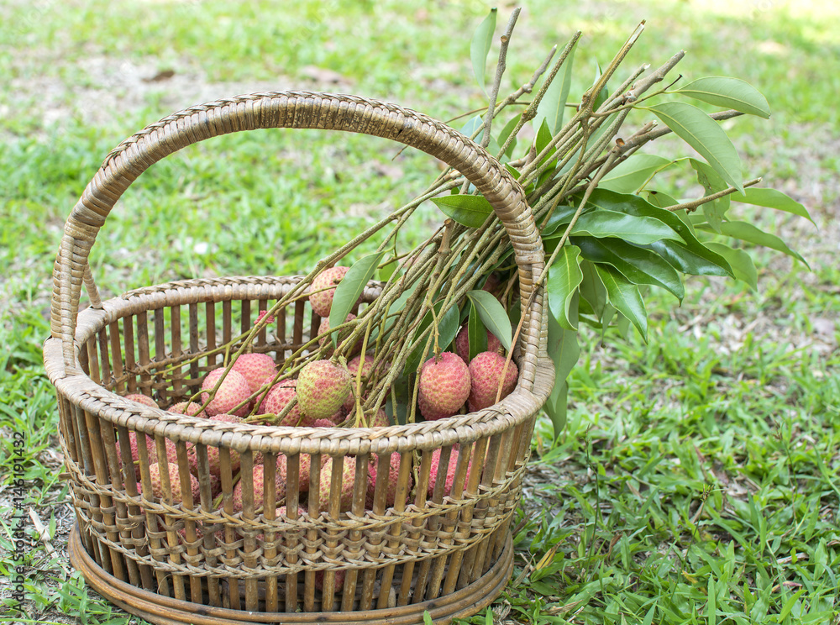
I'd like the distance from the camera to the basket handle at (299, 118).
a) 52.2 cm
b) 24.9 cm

a

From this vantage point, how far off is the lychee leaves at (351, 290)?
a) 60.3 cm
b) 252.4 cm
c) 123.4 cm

a

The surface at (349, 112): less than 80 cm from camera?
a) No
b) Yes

b

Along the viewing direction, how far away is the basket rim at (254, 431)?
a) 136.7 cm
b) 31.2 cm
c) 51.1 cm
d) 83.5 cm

c

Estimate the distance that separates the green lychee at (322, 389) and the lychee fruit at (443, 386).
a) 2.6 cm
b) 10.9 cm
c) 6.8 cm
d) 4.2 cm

c

